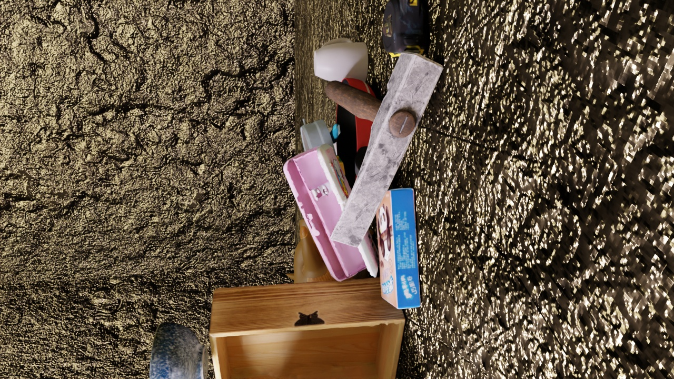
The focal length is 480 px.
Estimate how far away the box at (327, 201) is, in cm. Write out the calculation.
Endpoints: (304, 151), (356, 274)
Real size ≈ 19.3 cm
Apparent size = √((356 - 304)² + (274 - 151)²) = 134 px
Distance = focal length × real size / apparent size = 480 × 19.3 / 134 = 69.1 cm
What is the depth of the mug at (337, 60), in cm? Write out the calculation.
Endpoints: (313, 60), (368, 60)
Real size ≈ 10.0 cm
Apparent size = 368 - 313 = 55 px
Distance = focal length × real size / apparent size = 480 × 10.0 / 55 = 87.3 cm
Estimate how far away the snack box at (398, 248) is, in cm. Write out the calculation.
Endpoints: (395, 188), (401, 309)
Real size ≈ 16.1 cm
Apparent size = √((401 - 395)² + (309 - 188)²) = 121 px
Distance = focal length × real size / apparent size = 480 × 16.1 / 121 = 63.9 cm
